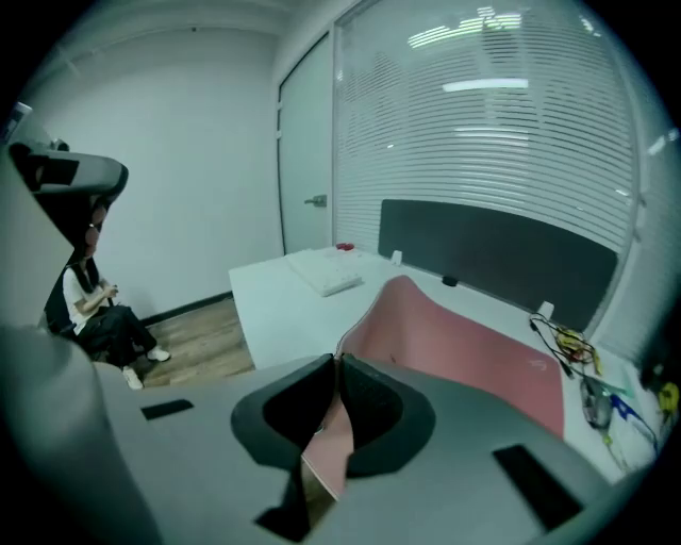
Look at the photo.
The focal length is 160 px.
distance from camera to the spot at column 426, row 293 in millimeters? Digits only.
422
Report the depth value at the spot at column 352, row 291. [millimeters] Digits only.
433
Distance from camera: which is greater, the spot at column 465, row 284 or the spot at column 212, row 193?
spot at column 212, row 193
